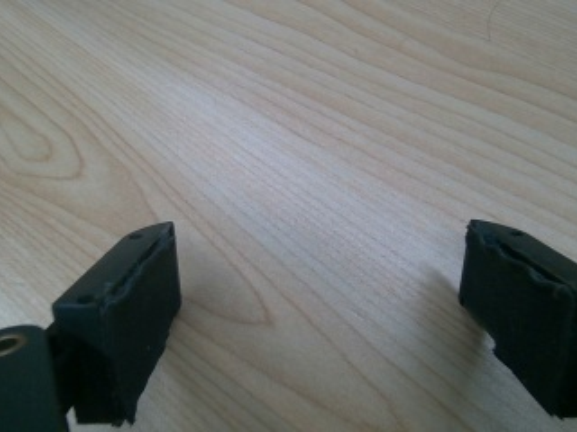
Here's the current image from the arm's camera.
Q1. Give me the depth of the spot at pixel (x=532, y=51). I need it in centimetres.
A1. The spot at pixel (x=532, y=51) sits about 15.7 centimetres away.

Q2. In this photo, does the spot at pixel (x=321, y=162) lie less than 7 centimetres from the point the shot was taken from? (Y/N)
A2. N

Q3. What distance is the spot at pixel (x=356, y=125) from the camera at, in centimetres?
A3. Depth: 13.7 centimetres.

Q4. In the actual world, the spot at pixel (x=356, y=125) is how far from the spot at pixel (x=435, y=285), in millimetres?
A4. About 61 millimetres.

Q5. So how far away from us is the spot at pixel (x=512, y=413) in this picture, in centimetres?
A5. It's about 9.4 centimetres away.

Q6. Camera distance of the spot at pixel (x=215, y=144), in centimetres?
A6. About 13.2 centimetres from the camera.

